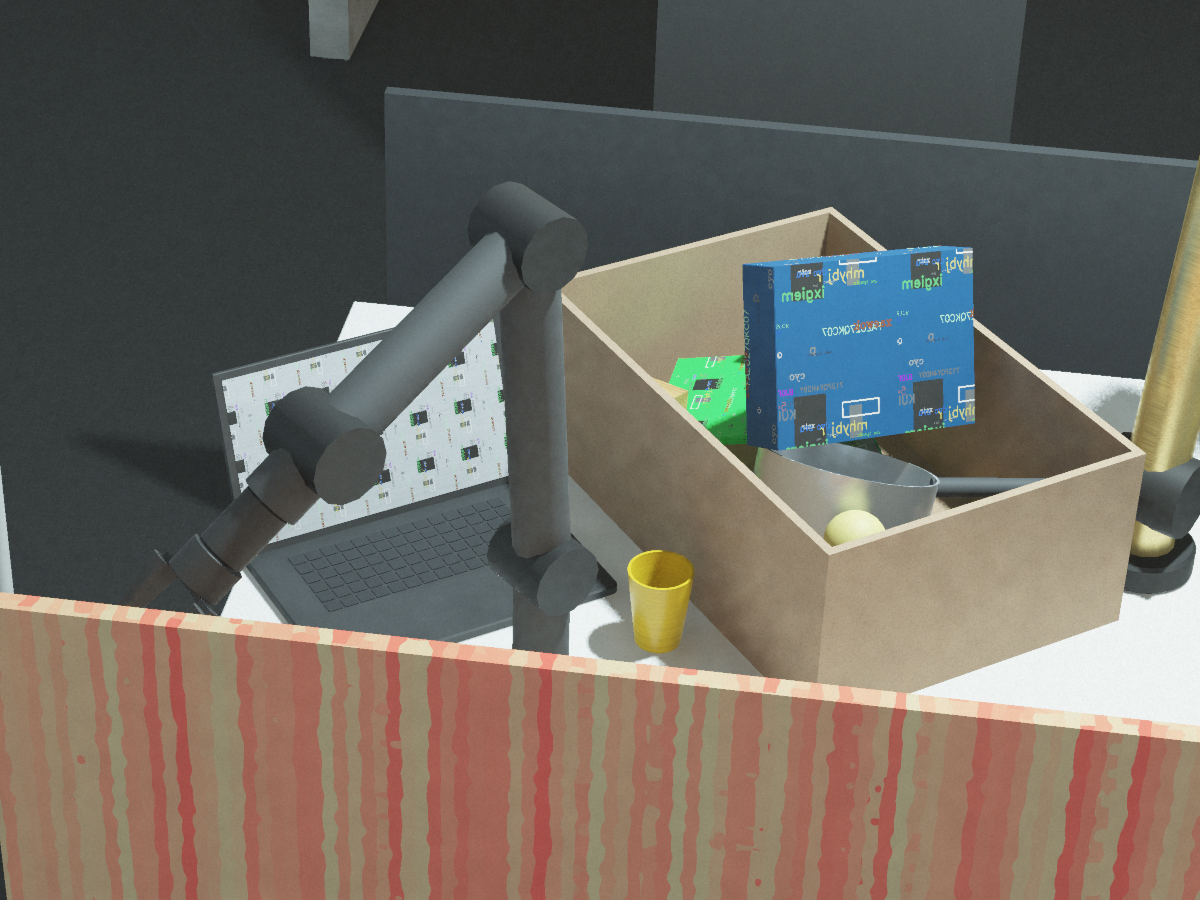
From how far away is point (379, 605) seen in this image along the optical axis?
10.008 feet

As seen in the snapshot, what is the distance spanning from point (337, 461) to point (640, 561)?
62.7 centimetres

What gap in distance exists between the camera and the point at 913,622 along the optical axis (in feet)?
9.56

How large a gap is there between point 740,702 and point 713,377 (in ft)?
3.70

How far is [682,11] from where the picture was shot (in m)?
4.23

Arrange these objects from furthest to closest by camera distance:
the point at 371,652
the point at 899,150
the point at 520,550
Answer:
the point at 899,150
the point at 520,550
the point at 371,652

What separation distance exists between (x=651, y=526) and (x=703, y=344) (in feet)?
1.11

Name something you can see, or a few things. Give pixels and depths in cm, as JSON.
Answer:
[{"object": "box", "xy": [858, 346], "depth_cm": 303.7}]

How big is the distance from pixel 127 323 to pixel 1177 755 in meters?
2.95

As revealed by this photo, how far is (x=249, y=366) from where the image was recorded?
3.07 metres

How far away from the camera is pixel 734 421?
3.19 meters

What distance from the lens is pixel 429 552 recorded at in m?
3.13

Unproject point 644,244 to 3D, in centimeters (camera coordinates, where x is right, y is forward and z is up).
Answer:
(6.0, 379.0, 27.6)

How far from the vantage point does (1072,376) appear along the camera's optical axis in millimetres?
3506

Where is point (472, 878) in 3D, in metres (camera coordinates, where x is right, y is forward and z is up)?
(-0.105, 2.321, -0.353)

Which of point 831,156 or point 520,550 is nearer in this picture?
point 520,550

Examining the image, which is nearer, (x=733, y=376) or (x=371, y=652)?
(x=371, y=652)

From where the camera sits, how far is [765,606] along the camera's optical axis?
115.84 inches
